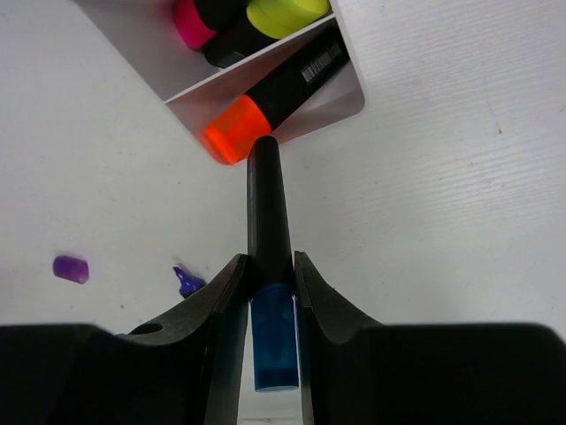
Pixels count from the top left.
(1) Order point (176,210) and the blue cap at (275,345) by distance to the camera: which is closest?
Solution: The blue cap at (275,345)
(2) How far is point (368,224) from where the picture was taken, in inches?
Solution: 11.5 inches
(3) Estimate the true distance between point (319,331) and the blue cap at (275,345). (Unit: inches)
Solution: 2.1 inches
